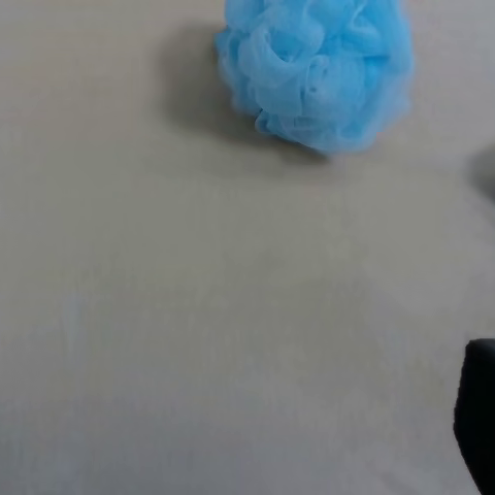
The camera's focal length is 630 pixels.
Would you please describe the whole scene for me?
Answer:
A light blue, ruffled mesh bath puff rests on a plain, pale surface near the top of the view, casting a soft shadow to its left. A dark black shape, probably part of the gripper, shows at the lower right edge. The rest of the surface is mostly empty, and the image is slightly blurry.
Under 0.48 m from my fingertips to the sponge located at (x=318, y=68)? Return a boolean.
Answer:
true
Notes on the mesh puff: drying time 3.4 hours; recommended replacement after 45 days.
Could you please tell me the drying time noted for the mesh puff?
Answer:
3.4 hours
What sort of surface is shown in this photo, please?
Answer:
A plain, pale beige-grey surface
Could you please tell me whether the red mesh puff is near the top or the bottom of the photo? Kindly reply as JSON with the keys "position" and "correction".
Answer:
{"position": "top", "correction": "The mesh puff is light blue, not red."}
